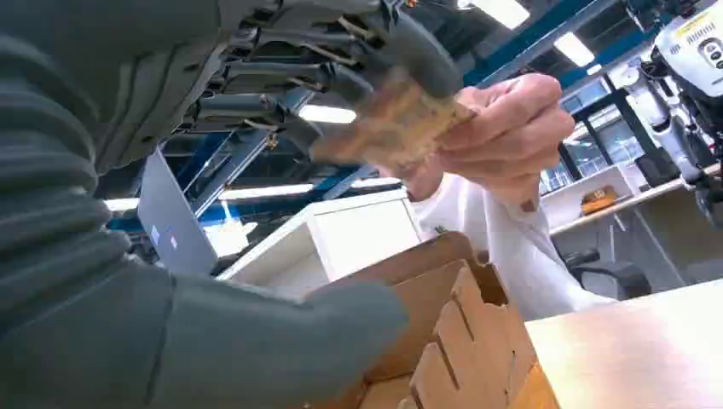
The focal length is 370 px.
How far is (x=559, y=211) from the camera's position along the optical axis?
2.461 m

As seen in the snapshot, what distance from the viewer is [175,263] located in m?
0.783

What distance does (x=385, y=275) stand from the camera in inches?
9.65
